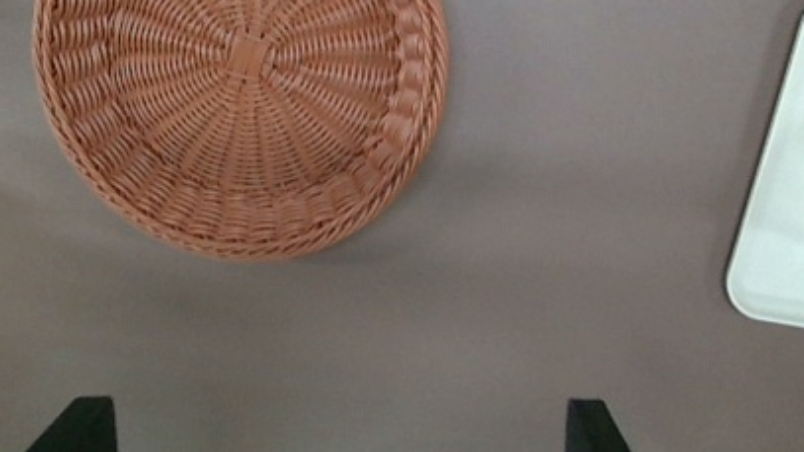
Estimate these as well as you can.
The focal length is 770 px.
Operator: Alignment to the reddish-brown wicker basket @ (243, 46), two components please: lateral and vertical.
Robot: Left 10.6 centimetres and up 7.2 centimetres.
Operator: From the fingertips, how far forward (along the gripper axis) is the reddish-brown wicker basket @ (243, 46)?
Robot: 42.9 centimetres.
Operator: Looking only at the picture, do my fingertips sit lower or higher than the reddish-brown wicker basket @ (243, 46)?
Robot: Lower.
